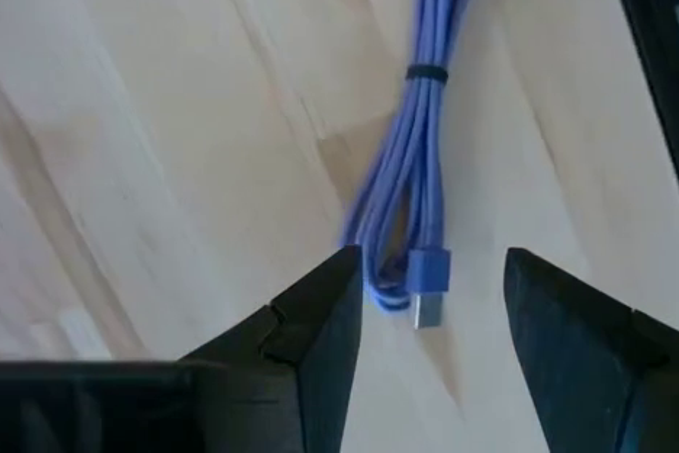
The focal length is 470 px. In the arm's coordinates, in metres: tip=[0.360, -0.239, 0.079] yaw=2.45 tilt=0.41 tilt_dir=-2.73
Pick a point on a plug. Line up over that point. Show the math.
Plug: pixel (430, 279)
Spot straight below the gripper: (391, 252)
Error right in the picture ≈ 0.013 m
Error up in the picture ≈ -0.009 m
Picture right, in the arm's axes = (cos(yaw), sin(yaw)) = (cos(2.45), sin(2.45)) = (-0.770, 0.638)
Picture up, in the arm's axes = (-sin(yaw), cos(yaw)) = (-0.638, -0.770)
Move = error right * picture right + error up * picture up = 0.013 * (-0.770, 0.638) + (-0.009) * (-0.638, -0.770) = (-0.004, 0.015) m
Target = tip + move = (0.360, -0.239) + (-0.004, 0.015) = (0.356, -0.224) m
Length of the move = sqrt((-0.004)^2 + 0.015^2) = 0.016 m
Lined up before the move (within 0.02 m)? 0.016 < 0.02, so yes
